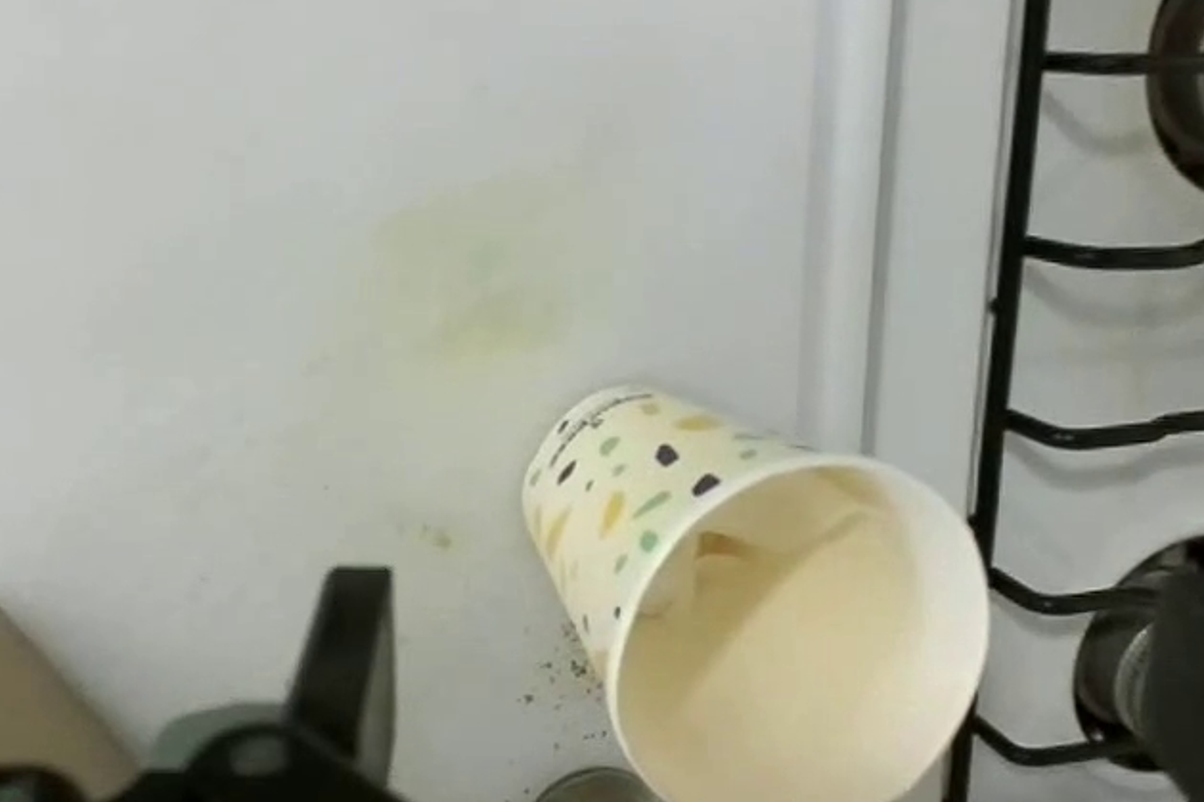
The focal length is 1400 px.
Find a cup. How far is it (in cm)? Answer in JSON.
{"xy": [766, 571], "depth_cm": 37.2}
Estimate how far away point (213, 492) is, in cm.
36.1
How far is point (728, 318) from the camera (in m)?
0.388
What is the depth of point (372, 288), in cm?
35.7
